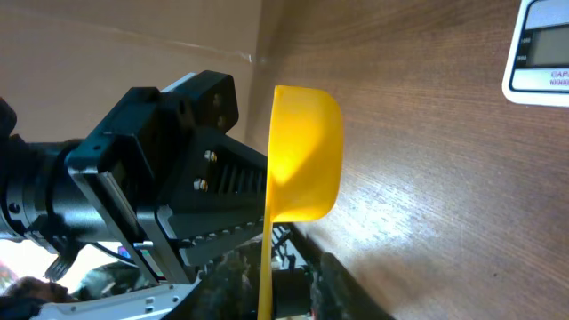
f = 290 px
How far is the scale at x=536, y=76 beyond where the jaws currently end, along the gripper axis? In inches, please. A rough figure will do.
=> Close to 5 inches.
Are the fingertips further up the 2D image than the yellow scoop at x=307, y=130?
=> No.
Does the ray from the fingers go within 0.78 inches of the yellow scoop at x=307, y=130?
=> No.
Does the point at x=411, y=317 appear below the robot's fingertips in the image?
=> Yes.
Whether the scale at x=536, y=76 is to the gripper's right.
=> Yes.
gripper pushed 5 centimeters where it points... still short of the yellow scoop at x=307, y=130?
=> No.
